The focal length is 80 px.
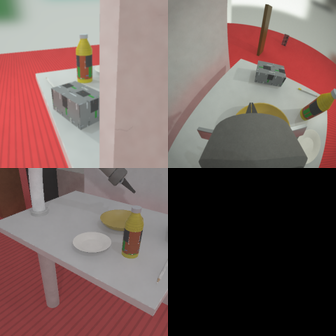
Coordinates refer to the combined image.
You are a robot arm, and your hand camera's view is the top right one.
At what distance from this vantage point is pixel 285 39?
7.041 feet

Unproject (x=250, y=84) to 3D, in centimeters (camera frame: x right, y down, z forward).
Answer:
(-0.8, 0.1, 34.1)

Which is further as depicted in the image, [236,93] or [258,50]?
[258,50]

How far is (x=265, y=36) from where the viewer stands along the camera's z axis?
4.905ft

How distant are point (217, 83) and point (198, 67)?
4.74 inches

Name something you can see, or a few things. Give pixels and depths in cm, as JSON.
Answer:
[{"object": "bottle", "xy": [318, 105], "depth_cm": 18.4}, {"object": "pencil", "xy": [307, 92], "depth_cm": 34.0}, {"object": "box", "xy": [270, 73], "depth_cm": 30.3}, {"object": "plate", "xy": [310, 144], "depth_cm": 18.7}]

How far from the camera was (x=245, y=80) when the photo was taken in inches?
13.79

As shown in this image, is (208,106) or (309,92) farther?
(309,92)

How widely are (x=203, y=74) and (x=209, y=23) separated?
0.247 m

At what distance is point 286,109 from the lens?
28.4 cm

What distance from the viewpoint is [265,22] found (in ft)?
3.608

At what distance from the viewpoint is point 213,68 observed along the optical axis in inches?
15.94

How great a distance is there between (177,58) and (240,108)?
0.965 ft

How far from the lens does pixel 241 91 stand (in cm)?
31.5

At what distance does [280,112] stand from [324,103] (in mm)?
152

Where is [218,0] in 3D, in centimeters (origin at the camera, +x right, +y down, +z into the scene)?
(-14.1, -35.5, 18.1)

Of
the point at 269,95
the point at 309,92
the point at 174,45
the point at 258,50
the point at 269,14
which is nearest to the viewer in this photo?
the point at 174,45

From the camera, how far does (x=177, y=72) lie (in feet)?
0.660
